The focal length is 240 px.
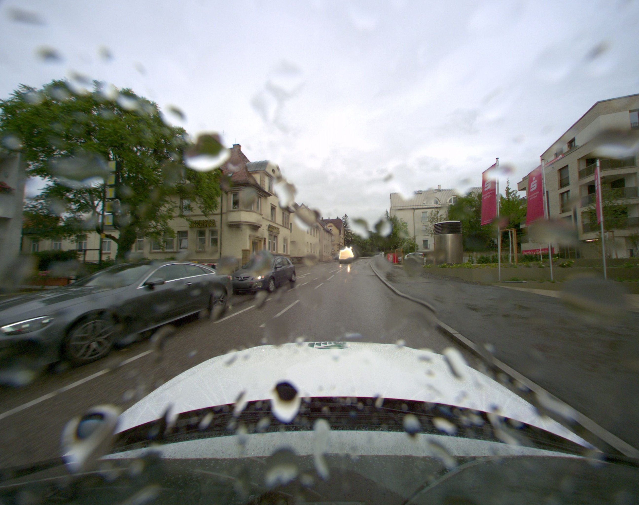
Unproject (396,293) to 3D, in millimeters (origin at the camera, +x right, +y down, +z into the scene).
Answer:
(2714, 1545, 8914)

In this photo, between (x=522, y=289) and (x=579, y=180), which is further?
(x=579, y=180)

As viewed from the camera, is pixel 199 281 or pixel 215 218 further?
pixel 215 218

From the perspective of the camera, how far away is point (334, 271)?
19807 millimetres

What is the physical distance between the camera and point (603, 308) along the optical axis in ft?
20.4

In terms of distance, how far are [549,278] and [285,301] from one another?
43.0 ft

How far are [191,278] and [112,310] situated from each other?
71.2 inches

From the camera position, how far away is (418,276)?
14.5 meters

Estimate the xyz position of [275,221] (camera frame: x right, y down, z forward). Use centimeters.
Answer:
(-567, -344, 2827)

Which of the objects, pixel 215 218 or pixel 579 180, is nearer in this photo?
pixel 215 218

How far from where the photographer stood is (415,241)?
47.4 meters

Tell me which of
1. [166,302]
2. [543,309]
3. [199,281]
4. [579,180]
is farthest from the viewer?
[579,180]

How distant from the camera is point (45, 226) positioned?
52.2 ft

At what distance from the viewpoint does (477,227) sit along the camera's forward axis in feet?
134

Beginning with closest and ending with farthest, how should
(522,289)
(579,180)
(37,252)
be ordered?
(522,289) < (37,252) < (579,180)

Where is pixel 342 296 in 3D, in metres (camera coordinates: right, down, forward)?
(0.64, 1.59, 8.43)

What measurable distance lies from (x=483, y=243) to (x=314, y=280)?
156 ft

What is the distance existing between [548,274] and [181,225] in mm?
28331

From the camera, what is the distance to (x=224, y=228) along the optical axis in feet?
74.3

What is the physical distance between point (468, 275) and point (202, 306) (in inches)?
494

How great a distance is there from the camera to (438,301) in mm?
7177

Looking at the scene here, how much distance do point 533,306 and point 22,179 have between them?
22325 millimetres

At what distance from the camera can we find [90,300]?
11.6ft
